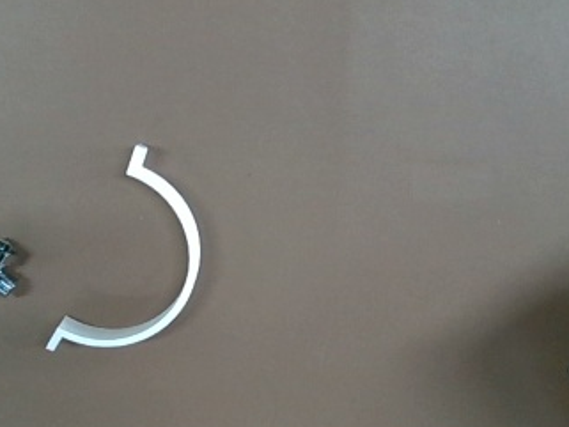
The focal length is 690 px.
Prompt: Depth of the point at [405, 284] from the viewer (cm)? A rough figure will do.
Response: Its depth is about 61 cm.

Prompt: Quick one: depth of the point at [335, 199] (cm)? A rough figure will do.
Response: Somewhere near 59 cm.

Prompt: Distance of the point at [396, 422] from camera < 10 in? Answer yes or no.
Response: No.

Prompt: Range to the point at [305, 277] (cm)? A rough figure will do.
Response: Depth: 60 cm.

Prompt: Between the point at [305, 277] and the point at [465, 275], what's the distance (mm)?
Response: They're about 138 mm apart.

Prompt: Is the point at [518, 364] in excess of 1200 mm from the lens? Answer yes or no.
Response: No.

